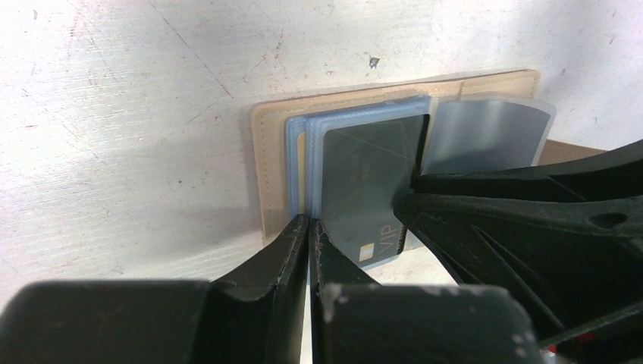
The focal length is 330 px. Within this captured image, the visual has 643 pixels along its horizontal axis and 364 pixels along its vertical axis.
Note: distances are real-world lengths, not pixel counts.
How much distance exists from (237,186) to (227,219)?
0.017m

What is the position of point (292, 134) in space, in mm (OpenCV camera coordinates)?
(-11, -21, 134)

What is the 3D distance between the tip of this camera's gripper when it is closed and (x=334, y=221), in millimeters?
15

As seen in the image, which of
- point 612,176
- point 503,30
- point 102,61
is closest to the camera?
point 102,61

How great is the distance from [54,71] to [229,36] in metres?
0.053

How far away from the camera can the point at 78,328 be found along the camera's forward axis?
3.0 centimetres

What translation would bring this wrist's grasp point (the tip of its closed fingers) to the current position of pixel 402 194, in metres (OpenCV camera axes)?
(0.047, -0.013, 0.018)

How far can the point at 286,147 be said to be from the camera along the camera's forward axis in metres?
0.137

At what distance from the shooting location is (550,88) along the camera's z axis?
194 millimetres

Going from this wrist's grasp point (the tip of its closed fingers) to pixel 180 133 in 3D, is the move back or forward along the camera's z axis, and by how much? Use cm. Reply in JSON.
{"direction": "back", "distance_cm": 2.9}

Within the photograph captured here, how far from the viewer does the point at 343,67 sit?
5.26 inches

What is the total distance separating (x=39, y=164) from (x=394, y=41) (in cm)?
13.8

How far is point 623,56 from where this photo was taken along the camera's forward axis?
0.679ft

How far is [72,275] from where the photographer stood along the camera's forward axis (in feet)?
0.426

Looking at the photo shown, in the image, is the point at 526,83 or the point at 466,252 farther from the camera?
the point at 526,83

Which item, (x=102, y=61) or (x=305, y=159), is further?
(x=305, y=159)

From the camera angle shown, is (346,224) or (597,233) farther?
(346,224)

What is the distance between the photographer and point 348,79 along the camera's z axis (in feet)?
0.450

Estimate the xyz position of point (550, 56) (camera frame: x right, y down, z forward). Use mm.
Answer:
(128, -72, 180)

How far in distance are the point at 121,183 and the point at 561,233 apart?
0.525 feet

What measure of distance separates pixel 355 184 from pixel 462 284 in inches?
2.62

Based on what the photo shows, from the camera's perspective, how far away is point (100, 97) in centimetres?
10.5

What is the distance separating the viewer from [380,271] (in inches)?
8.43

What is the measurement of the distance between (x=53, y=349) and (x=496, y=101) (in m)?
0.197

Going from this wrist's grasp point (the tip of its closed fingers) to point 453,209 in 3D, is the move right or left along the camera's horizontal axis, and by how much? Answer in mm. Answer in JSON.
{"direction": "right", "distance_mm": 63}

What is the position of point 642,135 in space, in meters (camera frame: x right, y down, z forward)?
(0.269, -0.042, 0.270)

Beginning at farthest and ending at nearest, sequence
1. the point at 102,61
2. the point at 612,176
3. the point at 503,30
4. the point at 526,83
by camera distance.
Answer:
the point at 526,83 > the point at 503,30 > the point at 612,176 > the point at 102,61
